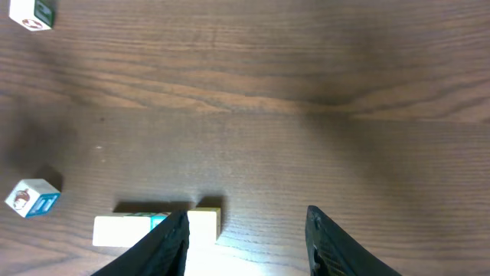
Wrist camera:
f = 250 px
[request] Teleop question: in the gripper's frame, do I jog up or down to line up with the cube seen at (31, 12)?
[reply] up
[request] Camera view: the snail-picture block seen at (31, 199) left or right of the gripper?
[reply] left
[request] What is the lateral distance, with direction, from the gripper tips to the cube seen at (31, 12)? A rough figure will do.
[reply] left: 26 centimeters
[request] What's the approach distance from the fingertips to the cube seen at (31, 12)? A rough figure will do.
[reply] 27 centimeters
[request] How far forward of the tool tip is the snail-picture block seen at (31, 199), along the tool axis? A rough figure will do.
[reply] 14 centimeters
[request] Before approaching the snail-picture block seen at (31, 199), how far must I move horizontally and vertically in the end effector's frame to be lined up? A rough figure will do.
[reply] left: 23 centimeters and down: 10 centimeters
